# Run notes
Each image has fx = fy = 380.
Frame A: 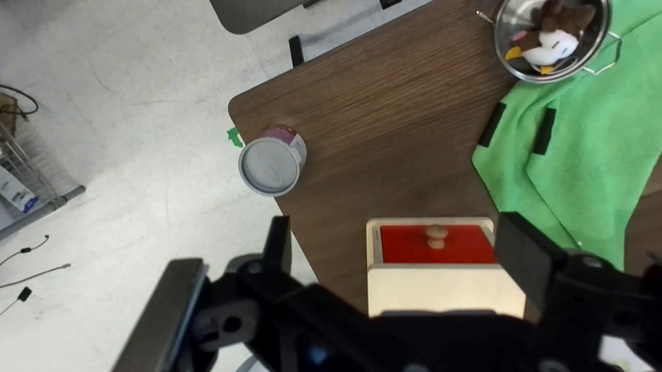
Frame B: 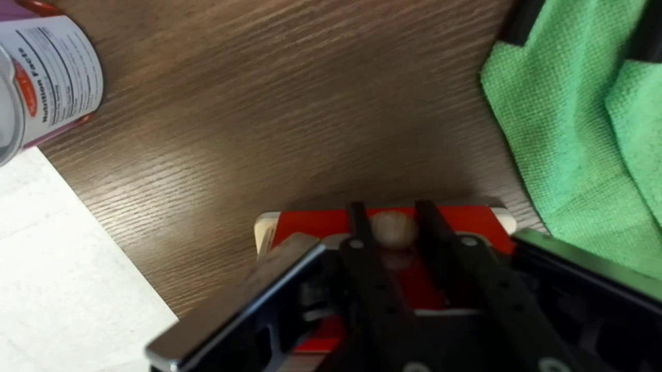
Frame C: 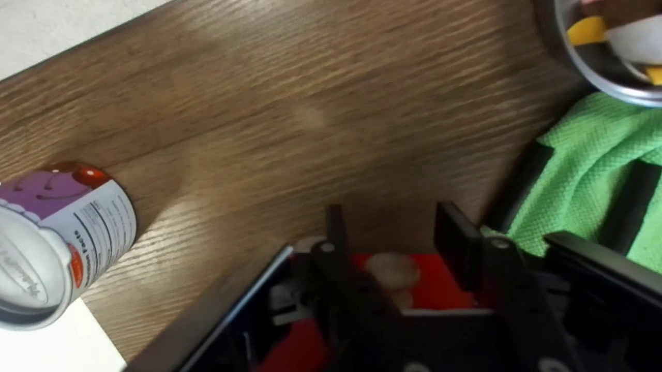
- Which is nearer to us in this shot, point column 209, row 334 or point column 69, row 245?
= point column 209, row 334
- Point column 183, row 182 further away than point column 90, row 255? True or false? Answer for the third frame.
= true
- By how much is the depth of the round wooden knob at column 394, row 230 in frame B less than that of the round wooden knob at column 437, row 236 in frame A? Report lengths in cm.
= 26.0
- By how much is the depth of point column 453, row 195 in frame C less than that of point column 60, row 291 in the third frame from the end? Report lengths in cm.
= 137.7
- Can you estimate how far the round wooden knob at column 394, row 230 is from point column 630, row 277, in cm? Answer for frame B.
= 7.9
